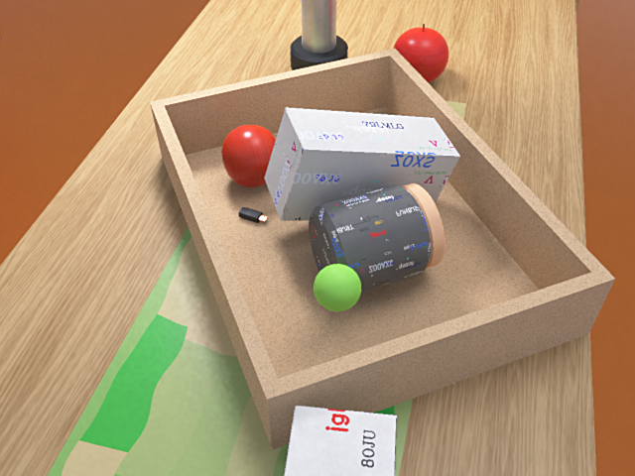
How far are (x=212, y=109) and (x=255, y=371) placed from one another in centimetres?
36.8

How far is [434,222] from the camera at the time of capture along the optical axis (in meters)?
0.588

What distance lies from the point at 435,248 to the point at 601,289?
0.461ft

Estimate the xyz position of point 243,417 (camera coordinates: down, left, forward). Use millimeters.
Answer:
(147, 60, 538)

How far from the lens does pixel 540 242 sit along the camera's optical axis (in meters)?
0.605

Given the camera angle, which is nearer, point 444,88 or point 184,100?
point 184,100

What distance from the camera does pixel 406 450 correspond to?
518 millimetres

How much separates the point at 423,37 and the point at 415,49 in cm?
1.9

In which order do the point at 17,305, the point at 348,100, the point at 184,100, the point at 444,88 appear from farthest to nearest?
the point at 444,88 > the point at 348,100 > the point at 184,100 > the point at 17,305

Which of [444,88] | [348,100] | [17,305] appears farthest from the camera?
[444,88]

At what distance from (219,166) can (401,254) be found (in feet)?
0.912

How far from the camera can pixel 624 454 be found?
4.334ft

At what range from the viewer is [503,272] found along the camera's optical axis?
644 millimetres

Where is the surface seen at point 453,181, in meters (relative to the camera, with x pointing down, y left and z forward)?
(-0.062, -0.150, 0.728)

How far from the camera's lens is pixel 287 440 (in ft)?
1.697

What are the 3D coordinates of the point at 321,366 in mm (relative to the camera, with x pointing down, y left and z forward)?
(94, -3, 484)

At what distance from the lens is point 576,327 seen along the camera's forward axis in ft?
1.896

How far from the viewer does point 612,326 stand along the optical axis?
154.2cm

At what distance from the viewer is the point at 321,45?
2.847 ft

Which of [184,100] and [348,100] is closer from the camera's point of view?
[184,100]

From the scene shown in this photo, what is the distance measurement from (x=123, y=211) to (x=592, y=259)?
0.469 m

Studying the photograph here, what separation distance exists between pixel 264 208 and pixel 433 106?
216mm
